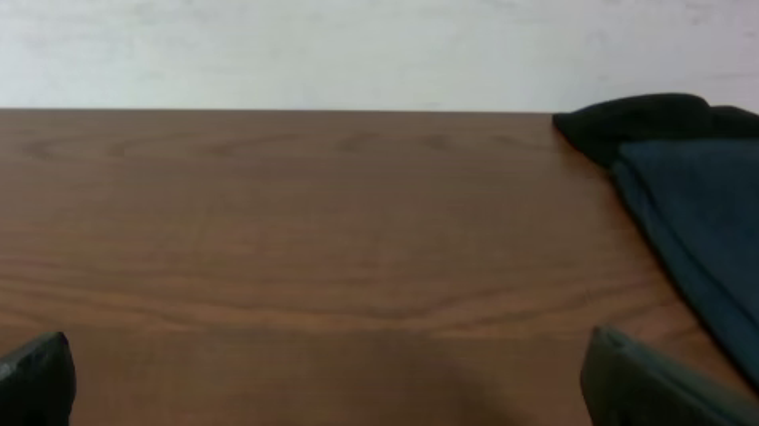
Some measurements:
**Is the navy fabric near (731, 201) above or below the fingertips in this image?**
above

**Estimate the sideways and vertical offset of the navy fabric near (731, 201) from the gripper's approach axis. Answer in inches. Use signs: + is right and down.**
+12.2, +4.1

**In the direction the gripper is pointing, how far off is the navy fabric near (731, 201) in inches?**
11.0

